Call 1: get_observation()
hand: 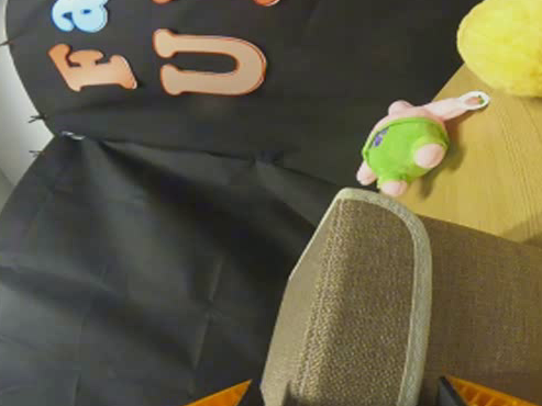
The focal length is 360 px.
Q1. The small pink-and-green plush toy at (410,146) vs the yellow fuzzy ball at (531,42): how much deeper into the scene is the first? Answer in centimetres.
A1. 25.4

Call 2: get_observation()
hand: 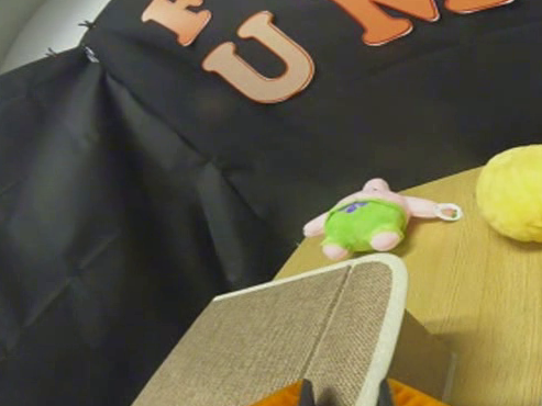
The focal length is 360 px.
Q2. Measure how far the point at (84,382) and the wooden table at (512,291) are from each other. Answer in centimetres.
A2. 96.0

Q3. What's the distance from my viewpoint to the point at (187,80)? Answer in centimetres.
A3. 91.2

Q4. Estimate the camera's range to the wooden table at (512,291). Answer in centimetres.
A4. 28.2

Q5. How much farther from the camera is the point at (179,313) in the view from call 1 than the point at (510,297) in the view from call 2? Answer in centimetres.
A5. 65.7

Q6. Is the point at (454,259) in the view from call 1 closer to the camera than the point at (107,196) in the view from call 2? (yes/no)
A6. yes

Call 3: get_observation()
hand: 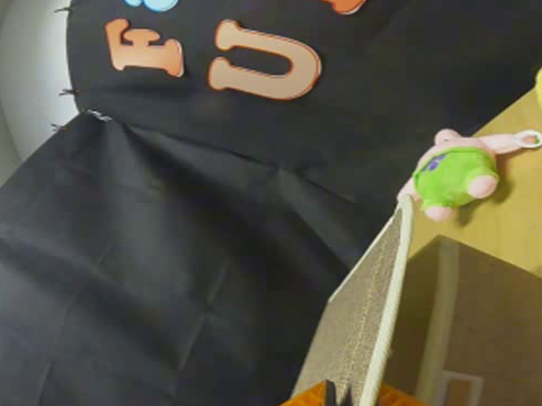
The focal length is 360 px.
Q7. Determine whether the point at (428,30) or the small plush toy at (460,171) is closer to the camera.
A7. small plush toy at (460,171)

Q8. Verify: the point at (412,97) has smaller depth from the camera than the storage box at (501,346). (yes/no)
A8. no

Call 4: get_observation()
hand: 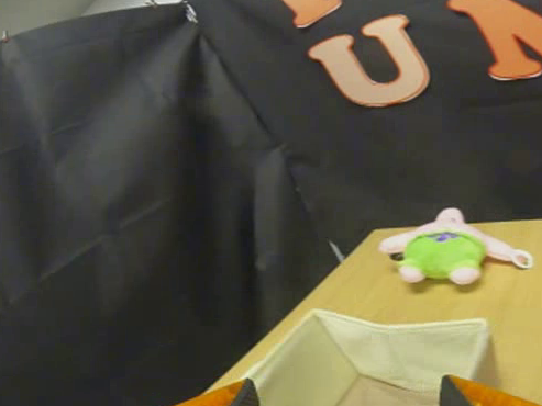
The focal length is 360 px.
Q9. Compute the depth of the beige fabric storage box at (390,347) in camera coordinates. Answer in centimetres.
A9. 29.2

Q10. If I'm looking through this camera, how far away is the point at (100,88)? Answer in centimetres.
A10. 82.5

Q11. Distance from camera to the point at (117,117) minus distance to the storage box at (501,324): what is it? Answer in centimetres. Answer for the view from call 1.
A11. 88.3

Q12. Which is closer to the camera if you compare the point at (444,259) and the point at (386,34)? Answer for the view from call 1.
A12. point at (444,259)

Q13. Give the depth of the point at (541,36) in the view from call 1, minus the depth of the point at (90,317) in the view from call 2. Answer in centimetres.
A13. -64.4

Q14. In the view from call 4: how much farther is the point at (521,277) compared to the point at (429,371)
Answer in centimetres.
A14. 15.8

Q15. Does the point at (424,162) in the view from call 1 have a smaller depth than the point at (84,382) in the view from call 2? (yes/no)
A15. yes

